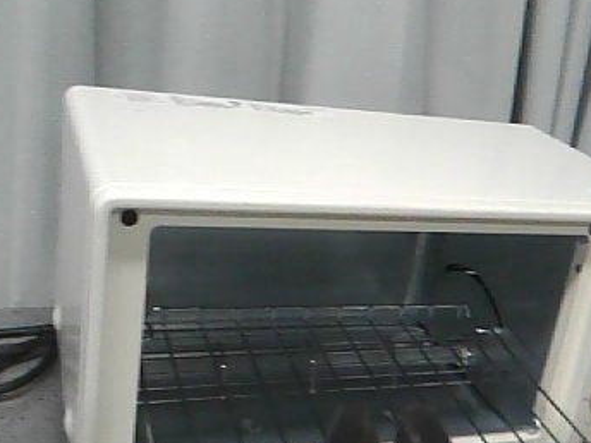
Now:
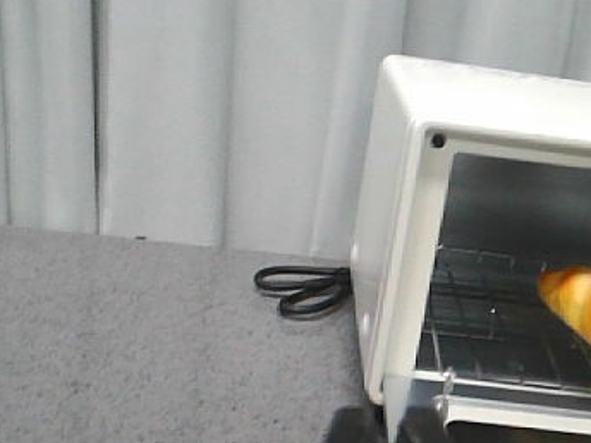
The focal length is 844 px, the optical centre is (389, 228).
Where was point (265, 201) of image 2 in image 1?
out of view
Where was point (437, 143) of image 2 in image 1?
[128, 221]
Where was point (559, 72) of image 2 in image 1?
[277, 81]
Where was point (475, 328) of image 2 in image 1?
[205, 386]
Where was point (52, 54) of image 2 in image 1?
out of view
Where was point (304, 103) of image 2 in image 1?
out of view
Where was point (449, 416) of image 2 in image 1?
out of view
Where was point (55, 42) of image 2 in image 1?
out of view
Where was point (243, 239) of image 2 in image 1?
out of view
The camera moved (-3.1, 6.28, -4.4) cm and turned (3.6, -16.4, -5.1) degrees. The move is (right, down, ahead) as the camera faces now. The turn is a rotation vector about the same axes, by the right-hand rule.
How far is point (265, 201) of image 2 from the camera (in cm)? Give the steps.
Match in image 1: out of view, so can't triangulate
Depth by eye ≈ 76.5 cm
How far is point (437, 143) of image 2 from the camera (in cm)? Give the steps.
Match in image 1: (128, 221)
Lens distortion: small
With the camera's turn undone = (128, 221) rotated by (-3.6, 16.4, 5.1) degrees = (376, 262)
Parallax in y = 262 − 143 = 119 px
Pixels from centre = 262 − 228 = 34 px
Depth = (focal length × move down − pixels from centre × move ahead) ÷ parallax = (844 × 6.28 − 34 × (-4.4)) ÷ 119 = (5300.32 − (-149.6)) ÷ 119 = 5449.92 ÷ 119 = 45.8 cm
